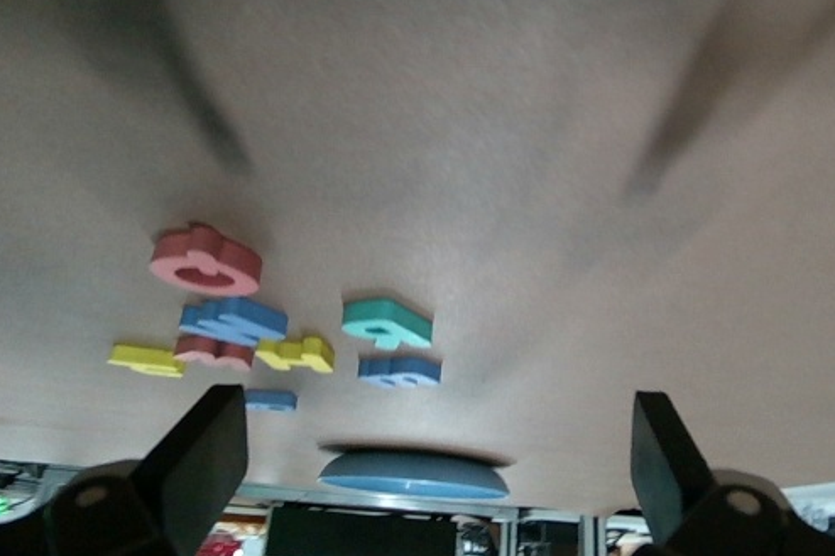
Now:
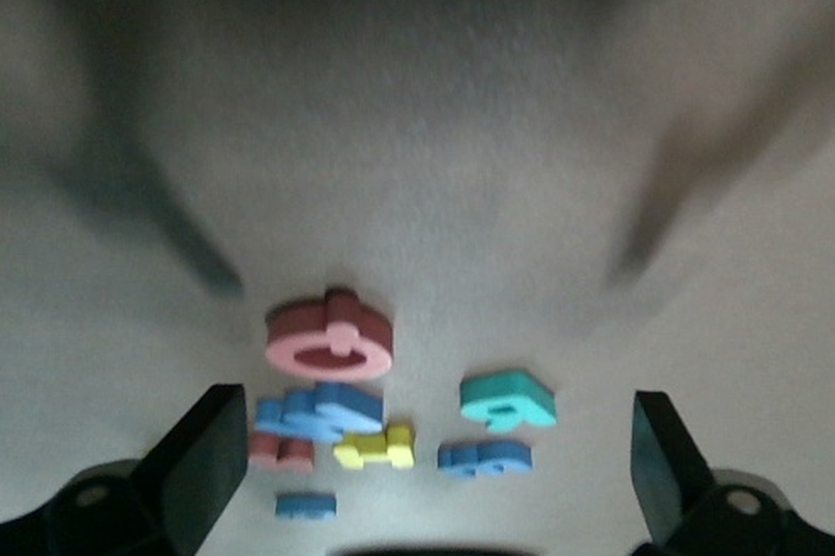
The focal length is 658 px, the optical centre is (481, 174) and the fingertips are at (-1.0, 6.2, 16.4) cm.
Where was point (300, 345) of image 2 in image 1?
[176, 265]
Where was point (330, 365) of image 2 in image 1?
[205, 283]
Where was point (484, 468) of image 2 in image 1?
[398, 380]
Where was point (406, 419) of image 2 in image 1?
[315, 331]
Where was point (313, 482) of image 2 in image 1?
[258, 379]
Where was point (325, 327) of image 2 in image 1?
[186, 253]
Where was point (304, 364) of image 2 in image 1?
[184, 279]
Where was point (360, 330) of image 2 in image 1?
[217, 257]
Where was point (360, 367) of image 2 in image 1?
[232, 287]
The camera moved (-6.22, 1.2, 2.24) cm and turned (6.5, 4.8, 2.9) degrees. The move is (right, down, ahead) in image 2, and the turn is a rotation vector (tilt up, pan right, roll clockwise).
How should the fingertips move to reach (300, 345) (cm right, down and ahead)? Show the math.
In image 1: (176, 265)
Lens distortion: small
Corrected for the turn = (176, 265) rotated by (-6.5, -4.8, -2.9) degrees = (105, 367)
Shift in x = 105 - 300 = -195 px
Pixels from centre = 105 - 481 = -376 px
Depth = (focal length * move right - pixels from centre * move ahead) / shift = (658 * (-6.22) - (-376) * 2.24) / (-195) = (-4092.76 - (-842.24)) / (-195) = -3250.52 / (-195) = 16.7 cm
Right of the camera = (x - centre x) * depth / focal length = (300 - 481) * 16.7 / 658 = -4.6 cm
Down from the camera = (y - centre y) * depth / focal length = (345 - 174) * 16.7 / 658 = 4.3 cm
Offset = (right, down, depth) - fingertips = (-4.6, 4.3, 16.7) - (-1.0, 6.2, 16.4) = (-3.6, -1.9, 0.3) cm
Is that point where the fingertips would close? no
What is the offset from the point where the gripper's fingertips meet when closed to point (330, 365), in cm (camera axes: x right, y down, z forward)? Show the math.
In image 1: (205, 283)
Lens distortion: small
Corrected for the turn = (205, 283) rotated by (-6.5, -4.8, -2.9) degrees = (137, 384)
Shift in x = 137 - 330 = -193 px
Pixels from centre = 137 - 481 = -344 px
Depth = (focal length * move right - pixels from centre * move ahead) / shift = (658 * (-6.22) - (-344) * 2.24) / (-193) = (-4092.76 - (-770.56)) / (-193) = -3322.2 / (-193) = 17.2 cm
Right of the camera = (x - centre x) * depth / focal length = (330 - 481) * 17.2 / 658 = -3.9 cm
Down from the camera = (y - centre y) * depth / focal length = (365 - 174) * 17.2 / 658 = 5.0 cm
Offset = (right, down, depth) - fingertips = (-3.9, 5.0, 17.2) - (-1.0, 6.2, 16.4) = (-2.9, -1.2, 0.8) cm
Is that point where the fingertips would close? maybe
